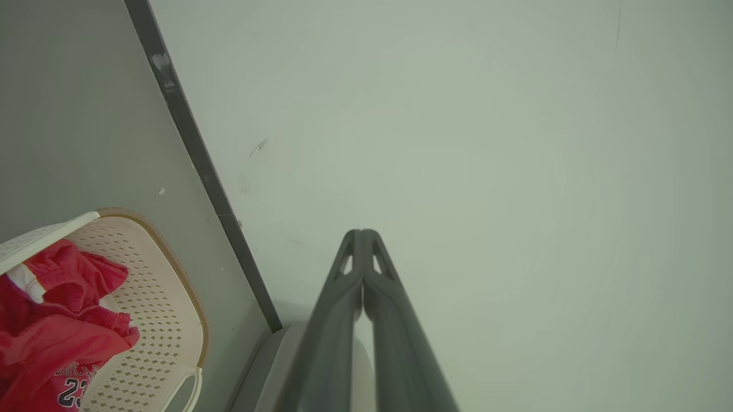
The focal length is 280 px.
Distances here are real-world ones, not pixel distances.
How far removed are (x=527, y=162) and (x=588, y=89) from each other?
0.14 m

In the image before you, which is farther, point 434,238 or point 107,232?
point 434,238

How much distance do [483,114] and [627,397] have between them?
1.02 m

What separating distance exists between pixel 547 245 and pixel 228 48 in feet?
2.44

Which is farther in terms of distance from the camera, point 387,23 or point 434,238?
point 434,238

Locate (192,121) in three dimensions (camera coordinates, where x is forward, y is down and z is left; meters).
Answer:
(0.577, -0.165, 0.366)

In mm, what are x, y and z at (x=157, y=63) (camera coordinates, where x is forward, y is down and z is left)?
(518, -262, 402)

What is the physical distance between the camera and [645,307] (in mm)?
627

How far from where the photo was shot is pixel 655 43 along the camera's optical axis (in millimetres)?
382

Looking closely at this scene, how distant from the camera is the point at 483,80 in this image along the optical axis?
463 mm

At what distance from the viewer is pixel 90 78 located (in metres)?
0.41

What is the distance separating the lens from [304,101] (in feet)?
1.74

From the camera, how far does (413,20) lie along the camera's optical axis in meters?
0.44

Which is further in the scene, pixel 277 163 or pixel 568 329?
pixel 568 329

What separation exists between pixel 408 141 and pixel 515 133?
0.19m

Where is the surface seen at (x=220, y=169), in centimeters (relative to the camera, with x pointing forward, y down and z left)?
(63.5, -7.0, 33.3)

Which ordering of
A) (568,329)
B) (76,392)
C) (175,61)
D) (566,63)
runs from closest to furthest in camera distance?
(76,392) < (566,63) < (175,61) < (568,329)

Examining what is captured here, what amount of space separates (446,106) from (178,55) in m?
0.51

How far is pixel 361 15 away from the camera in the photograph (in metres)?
0.44

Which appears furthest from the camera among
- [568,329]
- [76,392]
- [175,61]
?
[568,329]

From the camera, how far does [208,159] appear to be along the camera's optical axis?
0.62 meters

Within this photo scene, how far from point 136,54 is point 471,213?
2.354 ft

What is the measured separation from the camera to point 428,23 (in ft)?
1.43
